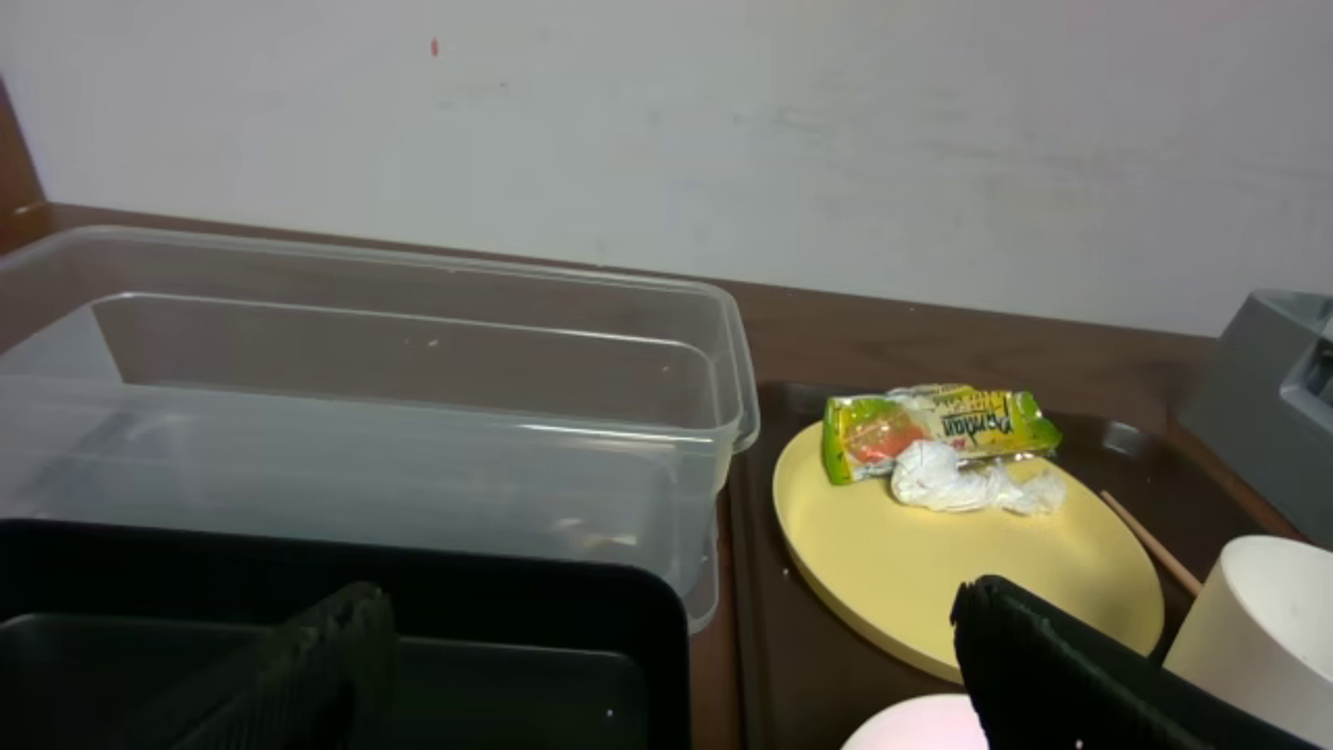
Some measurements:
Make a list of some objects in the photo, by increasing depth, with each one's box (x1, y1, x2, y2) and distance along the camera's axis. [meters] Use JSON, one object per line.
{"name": "white cup", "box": [1164, 535, 1333, 746], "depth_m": 0.214}
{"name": "black plastic tray", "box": [0, 521, 689, 748], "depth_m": 0.256}
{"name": "brown serving tray", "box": [729, 383, 1264, 750], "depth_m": 0.271}
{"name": "yellow plate", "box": [773, 425, 1164, 681], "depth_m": 0.323}
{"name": "clear plastic container", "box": [0, 227, 758, 594], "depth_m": 0.356}
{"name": "crumpled white plastic", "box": [889, 440, 1066, 515], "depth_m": 0.364}
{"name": "green snack wrapper", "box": [823, 383, 1062, 485], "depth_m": 0.378}
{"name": "gray plastic device", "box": [1177, 290, 1333, 546], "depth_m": 0.426}

